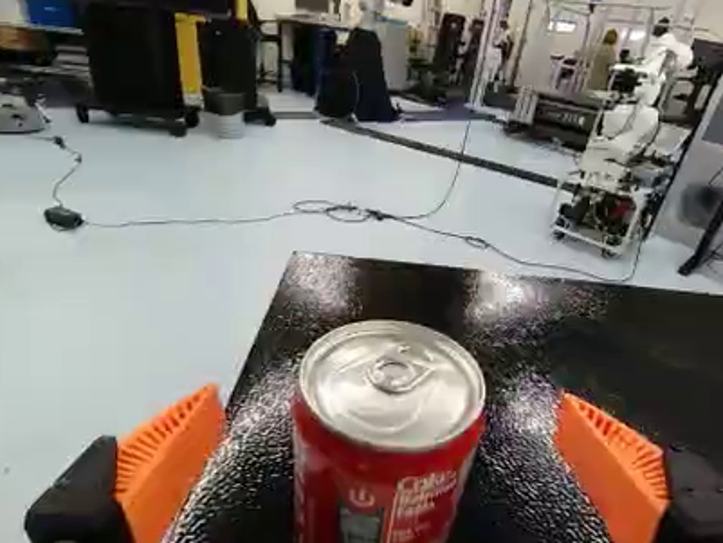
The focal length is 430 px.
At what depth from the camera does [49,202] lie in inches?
96.41

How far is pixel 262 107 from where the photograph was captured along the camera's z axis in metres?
4.547

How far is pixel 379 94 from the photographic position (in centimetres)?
536.1

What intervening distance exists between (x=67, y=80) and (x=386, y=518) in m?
5.612

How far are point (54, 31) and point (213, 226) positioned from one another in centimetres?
376.3

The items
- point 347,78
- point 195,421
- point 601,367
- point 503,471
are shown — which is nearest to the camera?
point 195,421

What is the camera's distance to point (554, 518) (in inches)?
8.00

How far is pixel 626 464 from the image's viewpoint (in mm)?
123

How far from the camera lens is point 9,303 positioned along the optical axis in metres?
1.628

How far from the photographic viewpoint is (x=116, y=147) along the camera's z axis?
3.488 meters

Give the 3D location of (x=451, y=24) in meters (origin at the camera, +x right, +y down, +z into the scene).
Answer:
(1.507, -4.036, 7.296)

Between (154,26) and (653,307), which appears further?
(154,26)

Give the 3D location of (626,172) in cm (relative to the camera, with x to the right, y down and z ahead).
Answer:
(154.1, -57.3, 243.0)

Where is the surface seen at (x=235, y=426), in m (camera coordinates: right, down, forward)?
(-0.072, 0.090, 0.248)

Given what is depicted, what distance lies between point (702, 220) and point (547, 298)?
3253mm

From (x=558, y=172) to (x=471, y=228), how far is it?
202.5 centimetres

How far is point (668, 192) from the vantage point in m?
2.909

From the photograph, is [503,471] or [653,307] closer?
[503,471]

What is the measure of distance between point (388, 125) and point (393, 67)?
2.522m

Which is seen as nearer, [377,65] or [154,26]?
[154,26]

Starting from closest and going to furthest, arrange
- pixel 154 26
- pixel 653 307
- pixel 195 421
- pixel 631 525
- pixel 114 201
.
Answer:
pixel 631 525
pixel 195 421
pixel 653 307
pixel 114 201
pixel 154 26

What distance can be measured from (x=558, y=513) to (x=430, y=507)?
0.368 ft

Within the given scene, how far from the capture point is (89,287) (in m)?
1.767
